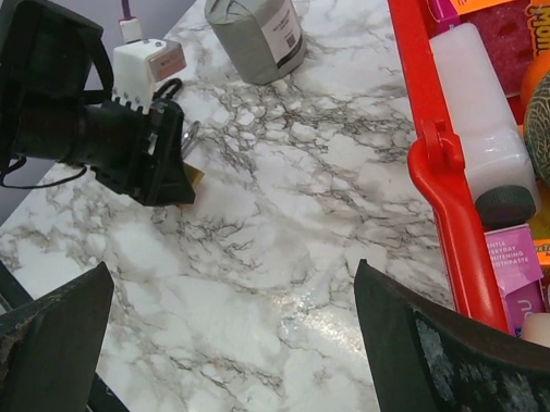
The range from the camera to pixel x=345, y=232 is 437 mm.
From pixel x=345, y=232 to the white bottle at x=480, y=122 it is 170 mm.
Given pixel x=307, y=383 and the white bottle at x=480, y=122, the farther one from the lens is pixel x=307, y=383.
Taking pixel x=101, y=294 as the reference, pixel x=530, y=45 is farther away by 259 mm.
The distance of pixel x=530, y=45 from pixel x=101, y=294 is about 419 mm.
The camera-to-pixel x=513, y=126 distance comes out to 297 mm.
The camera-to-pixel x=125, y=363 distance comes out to 447 mm.
